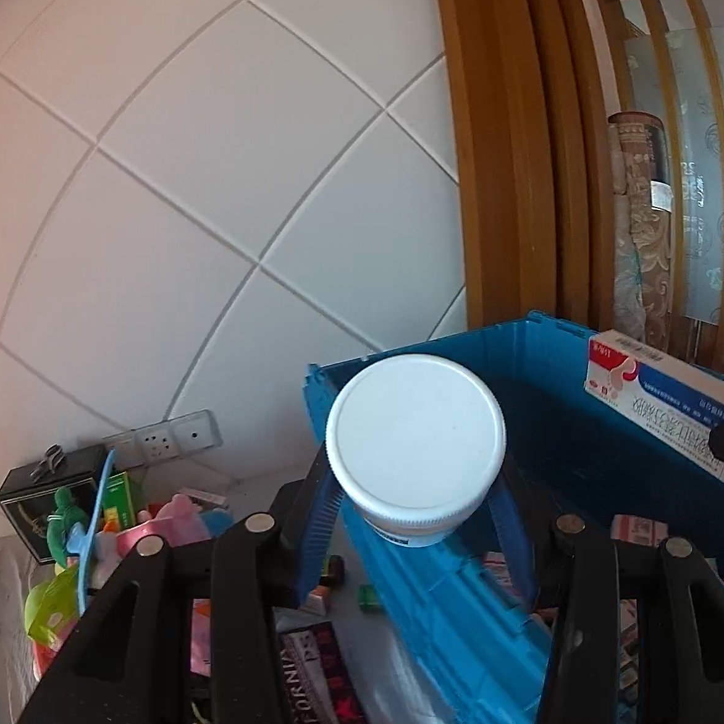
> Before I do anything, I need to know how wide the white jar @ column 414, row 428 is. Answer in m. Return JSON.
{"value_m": 0.044}
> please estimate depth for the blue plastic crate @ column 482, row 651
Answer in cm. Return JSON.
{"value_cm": 14.6}
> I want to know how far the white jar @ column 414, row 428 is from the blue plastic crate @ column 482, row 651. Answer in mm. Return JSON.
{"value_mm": 149}
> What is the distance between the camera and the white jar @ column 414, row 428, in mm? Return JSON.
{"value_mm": 89}
